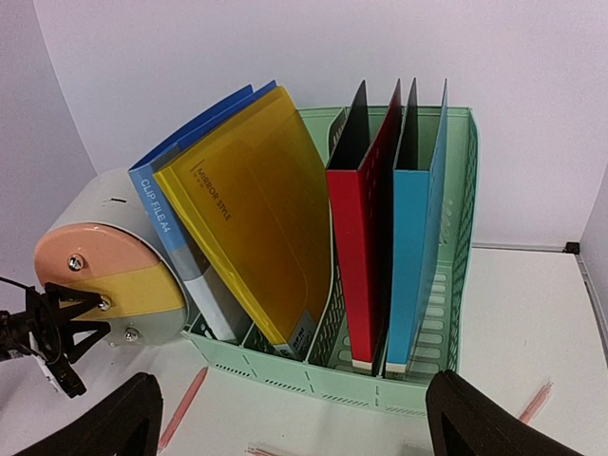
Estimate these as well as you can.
Would the red folder at [364, 242] need a longer hook than the yellow folder at [245, 190] to pull it in to the camera?
=> no
Suppose the picture is spun 180°: on which side of the yellow folder at [245, 190] does the red folder at [364, 242] land, left or right?
=> left
Tapping the red folder at [364, 242] on its left side as the camera sees it: will that move the red folder at [364, 242] away from the yellow folder at [245, 190]?
=> yes
Of the statements the yellow folder at [245, 190] is nearer or the red folder at [364, 242] is nearer, regarding closeness to the lens, which one holds?
=> the red folder is nearer
